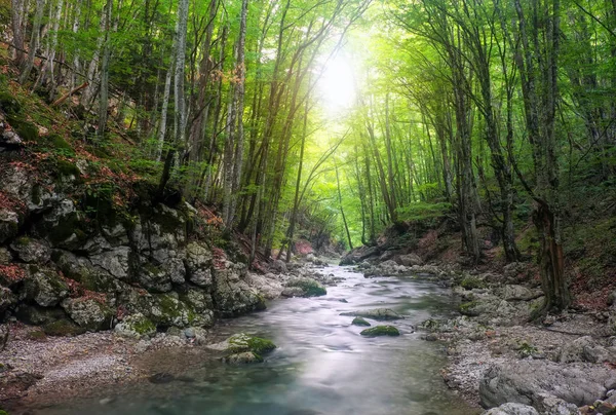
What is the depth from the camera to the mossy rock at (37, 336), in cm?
572.7
